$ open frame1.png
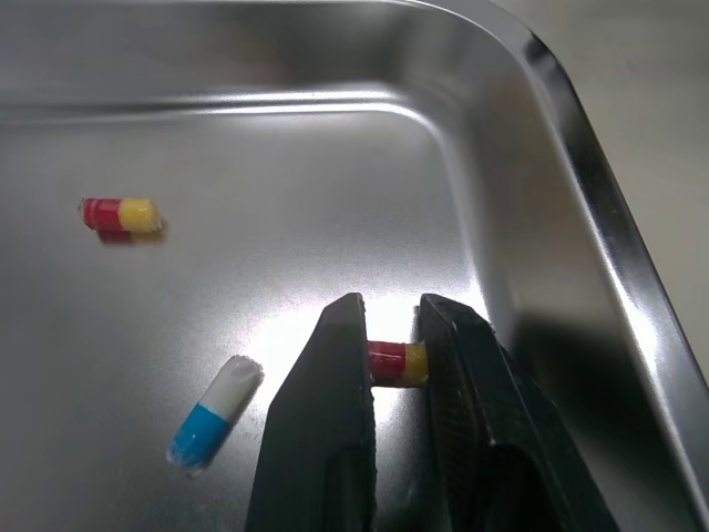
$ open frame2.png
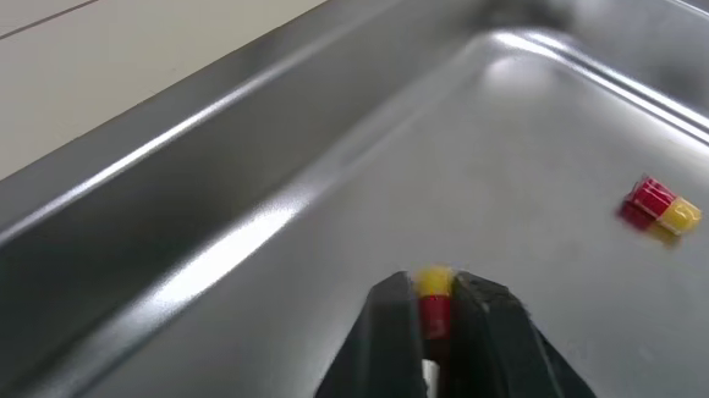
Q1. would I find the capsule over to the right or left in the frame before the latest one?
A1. left

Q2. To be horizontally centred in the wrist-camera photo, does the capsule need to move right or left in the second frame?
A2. left

